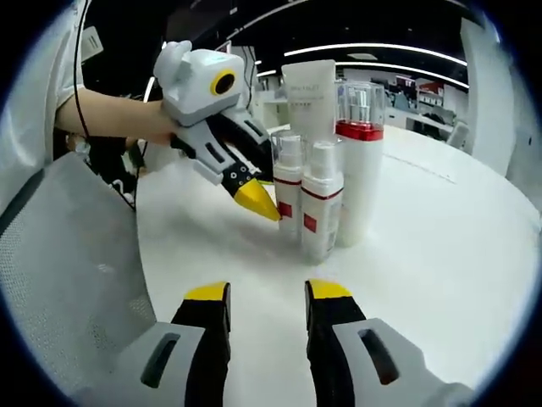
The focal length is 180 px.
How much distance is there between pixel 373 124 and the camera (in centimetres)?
12.0

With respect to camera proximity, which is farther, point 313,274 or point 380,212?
point 380,212

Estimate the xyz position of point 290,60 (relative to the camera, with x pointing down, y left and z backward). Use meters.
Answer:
(-4.295, -0.686, -4.071)

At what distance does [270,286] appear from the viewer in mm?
162

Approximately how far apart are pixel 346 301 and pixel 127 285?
25.0 cm

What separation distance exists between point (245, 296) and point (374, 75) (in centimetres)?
594.7

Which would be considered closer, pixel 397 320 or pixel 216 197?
pixel 397 320

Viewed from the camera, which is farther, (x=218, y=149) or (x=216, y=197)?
(x=216, y=197)

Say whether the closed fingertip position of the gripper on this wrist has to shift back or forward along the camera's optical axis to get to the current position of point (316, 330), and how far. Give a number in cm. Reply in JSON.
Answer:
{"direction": "back", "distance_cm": 6.7}

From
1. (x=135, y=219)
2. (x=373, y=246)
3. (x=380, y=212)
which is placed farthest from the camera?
(x=135, y=219)

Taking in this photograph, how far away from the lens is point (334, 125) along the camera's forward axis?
0.476 ft

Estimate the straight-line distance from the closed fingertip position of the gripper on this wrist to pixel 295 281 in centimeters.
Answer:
4.2

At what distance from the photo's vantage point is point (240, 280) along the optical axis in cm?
17.0

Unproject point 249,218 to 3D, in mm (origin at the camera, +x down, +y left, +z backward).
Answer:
(20, 26, -253)

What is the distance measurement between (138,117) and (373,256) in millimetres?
318

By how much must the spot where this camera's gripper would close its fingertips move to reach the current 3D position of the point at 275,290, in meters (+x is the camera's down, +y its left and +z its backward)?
(0.026, 0.004, -0.029)

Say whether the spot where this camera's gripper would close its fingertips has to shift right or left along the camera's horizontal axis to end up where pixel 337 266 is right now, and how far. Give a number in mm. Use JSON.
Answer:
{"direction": "right", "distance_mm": 61}

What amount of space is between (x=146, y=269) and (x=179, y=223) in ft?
0.31

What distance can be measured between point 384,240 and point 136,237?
1.252 feet

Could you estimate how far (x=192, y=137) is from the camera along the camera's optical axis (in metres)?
0.15

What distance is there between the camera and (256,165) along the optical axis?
0.682 ft

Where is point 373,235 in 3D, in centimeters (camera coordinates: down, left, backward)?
(3.8, -13.2, -19.4)

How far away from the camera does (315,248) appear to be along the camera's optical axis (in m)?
0.16

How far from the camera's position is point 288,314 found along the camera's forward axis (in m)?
0.14

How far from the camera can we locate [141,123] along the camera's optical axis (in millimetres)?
159

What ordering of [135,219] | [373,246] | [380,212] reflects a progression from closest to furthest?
[373,246] → [380,212] → [135,219]

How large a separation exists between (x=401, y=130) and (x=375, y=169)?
0.92 meters
